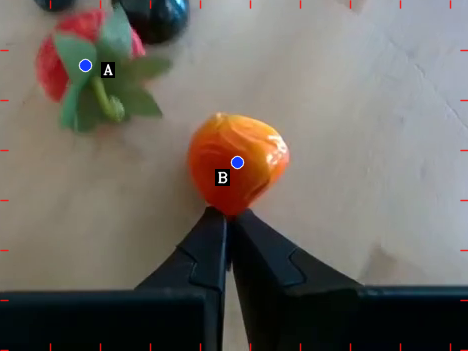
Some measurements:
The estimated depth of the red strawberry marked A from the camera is three inches.
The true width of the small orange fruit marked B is one inch.
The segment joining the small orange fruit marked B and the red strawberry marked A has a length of two inches.
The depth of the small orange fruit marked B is four inches.
